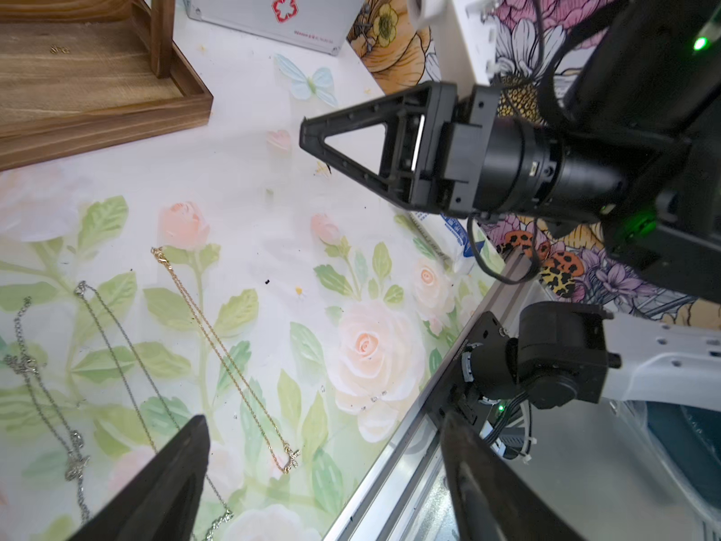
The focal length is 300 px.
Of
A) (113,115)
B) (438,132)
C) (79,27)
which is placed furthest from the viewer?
(79,27)

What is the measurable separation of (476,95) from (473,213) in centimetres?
7.7

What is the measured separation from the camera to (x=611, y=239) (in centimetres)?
20.9

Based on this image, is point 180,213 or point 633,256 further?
point 180,213

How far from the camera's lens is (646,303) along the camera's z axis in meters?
0.560

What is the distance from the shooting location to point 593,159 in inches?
7.66

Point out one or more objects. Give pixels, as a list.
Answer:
- gold necklace [224,348]
- silver necklaces [75,460]

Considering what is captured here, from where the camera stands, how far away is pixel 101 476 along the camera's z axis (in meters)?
0.187

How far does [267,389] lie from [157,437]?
0.087 m

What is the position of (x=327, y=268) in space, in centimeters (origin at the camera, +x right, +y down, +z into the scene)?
(-4.0, -0.4, 35.3)

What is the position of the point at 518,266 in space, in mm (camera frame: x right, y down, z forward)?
(294, -8, 607)

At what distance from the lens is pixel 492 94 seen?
0.535 feet

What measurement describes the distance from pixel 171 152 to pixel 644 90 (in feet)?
1.191

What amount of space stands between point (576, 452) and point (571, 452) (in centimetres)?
1.1

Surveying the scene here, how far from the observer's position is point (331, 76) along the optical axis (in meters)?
0.506

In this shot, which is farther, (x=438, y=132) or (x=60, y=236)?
(x=60, y=236)

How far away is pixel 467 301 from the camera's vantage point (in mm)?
478

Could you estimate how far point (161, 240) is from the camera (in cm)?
26.0
